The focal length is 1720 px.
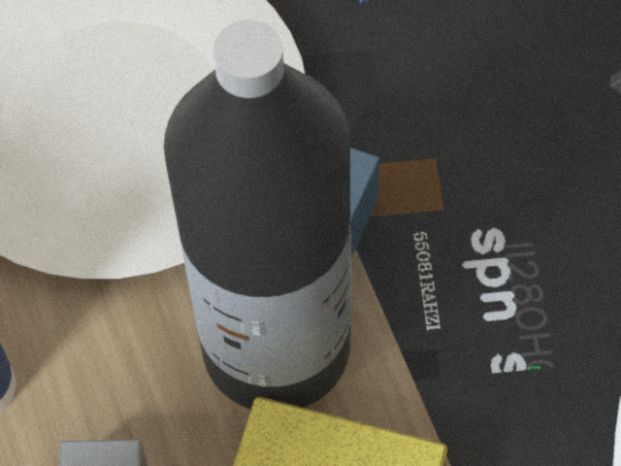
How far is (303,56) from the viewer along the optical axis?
3.644 feet

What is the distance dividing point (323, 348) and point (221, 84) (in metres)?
0.233

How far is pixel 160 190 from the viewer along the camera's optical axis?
1.062 meters

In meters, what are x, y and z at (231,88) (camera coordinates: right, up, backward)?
(-0.034, 0.062, -0.746)

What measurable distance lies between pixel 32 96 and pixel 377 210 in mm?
233

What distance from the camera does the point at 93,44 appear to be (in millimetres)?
1113

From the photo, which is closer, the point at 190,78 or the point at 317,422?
the point at 317,422

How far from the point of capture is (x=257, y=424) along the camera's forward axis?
0.957 meters

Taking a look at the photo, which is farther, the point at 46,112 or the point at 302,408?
the point at 46,112

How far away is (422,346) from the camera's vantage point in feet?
3.328

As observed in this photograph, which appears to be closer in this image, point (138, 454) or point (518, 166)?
point (138, 454)

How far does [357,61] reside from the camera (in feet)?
3.635

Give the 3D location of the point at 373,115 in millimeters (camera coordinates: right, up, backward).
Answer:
(40, 75, -1089)

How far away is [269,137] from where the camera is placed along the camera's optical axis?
0.765m

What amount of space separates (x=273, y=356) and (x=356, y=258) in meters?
0.137

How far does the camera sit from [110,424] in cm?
99.5

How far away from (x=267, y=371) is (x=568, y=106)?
284 millimetres
